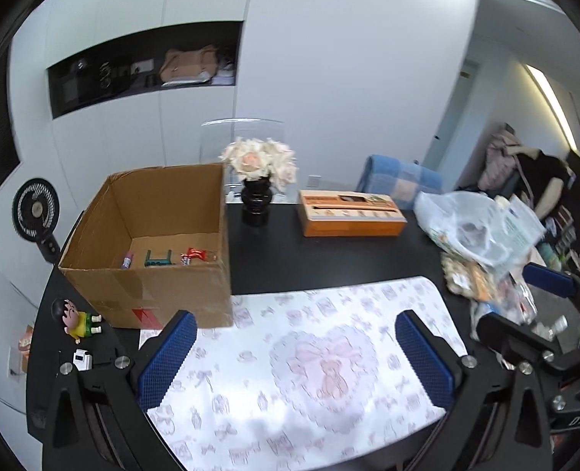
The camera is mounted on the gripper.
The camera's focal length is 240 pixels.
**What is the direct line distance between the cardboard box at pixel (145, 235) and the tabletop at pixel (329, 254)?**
513 millimeters

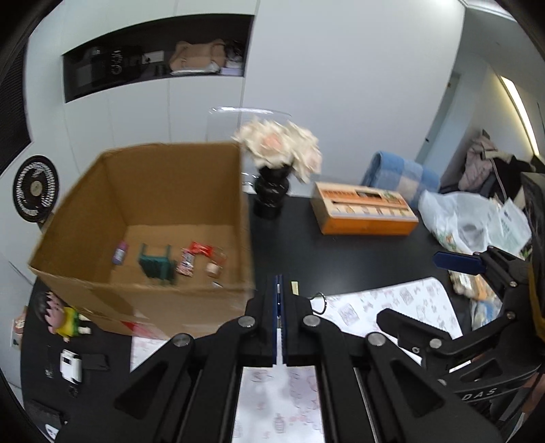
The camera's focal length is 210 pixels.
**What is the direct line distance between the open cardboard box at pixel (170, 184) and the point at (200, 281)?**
200 millimeters

